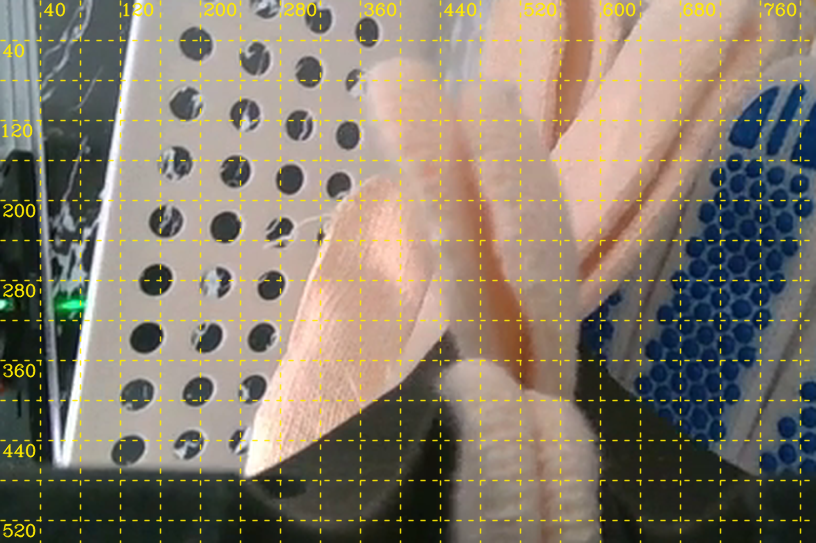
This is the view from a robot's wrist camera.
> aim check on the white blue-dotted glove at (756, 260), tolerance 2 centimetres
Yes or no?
no
